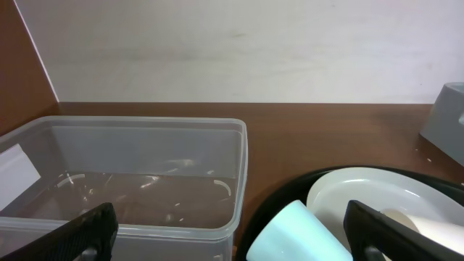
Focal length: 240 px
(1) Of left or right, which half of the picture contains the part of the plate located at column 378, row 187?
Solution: Right.
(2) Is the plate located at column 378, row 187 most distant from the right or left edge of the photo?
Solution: Left.
